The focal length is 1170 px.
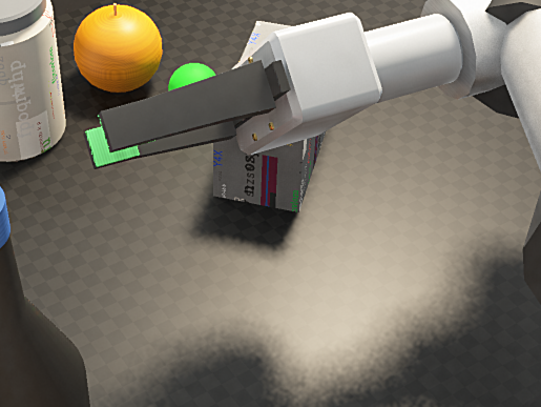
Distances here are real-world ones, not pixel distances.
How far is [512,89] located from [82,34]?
401 millimetres

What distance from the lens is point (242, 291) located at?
0.833m

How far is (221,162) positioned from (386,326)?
0.578 ft

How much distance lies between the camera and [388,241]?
0.874m

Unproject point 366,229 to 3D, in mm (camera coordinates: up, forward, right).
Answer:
(-20, 882, 72)

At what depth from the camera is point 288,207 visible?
2.926 ft

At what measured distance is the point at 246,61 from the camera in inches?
27.56

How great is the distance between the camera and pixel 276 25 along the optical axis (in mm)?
938

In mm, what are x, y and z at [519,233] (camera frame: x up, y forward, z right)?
(-23, 884, 187)

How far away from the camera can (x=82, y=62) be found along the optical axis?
3.145 ft

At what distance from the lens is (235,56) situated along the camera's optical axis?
3.394 feet

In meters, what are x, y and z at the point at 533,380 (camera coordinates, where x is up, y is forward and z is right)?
(-0.118, 0.785, 0.175)

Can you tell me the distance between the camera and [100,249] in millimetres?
859

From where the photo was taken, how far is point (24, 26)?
2.775 ft
